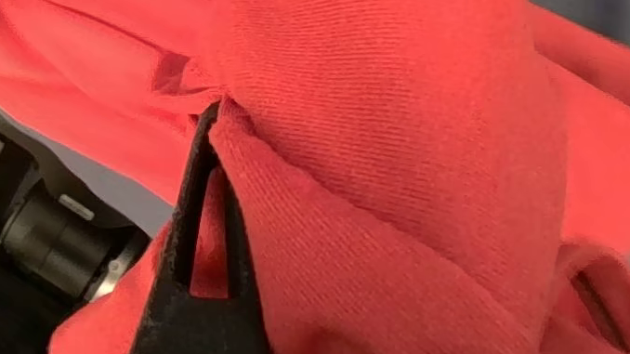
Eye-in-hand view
The camera's distance to point (566, 29) comes out to 8.9 inches.
Of point (584, 58) and point (18, 321), the one sitting further away is point (18, 321).
distance from point (103, 252) to point (620, 78) is roughly 23.6 inches
The camera depth at point (103, 252) is 27.3 inches.
Point (15, 213) has a depth from the camera of 27.3 inches.
